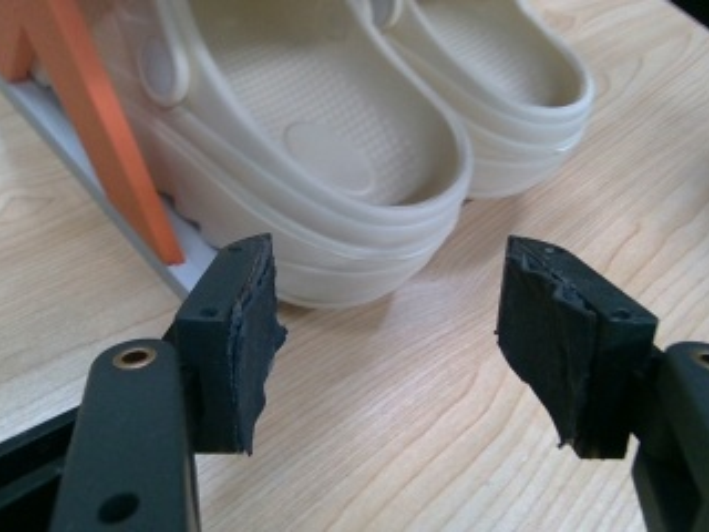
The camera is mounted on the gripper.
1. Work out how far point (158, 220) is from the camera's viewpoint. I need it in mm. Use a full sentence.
Point (158, 220) is at a depth of 160 millimeters.
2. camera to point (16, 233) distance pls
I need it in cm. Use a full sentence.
Point (16, 233) sits 17.1 centimeters from the camera.
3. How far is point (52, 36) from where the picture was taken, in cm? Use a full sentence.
Seen from the camera, point (52, 36) lies at a depth of 13.3 centimeters.
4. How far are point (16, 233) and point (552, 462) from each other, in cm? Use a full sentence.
The vector from point (16, 233) to point (552, 462) has a length of 21.7 centimeters.
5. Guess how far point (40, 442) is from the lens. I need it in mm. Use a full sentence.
Relative to the camera, point (40, 442) sits at a depth of 65 millimeters.
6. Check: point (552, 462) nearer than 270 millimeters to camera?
yes
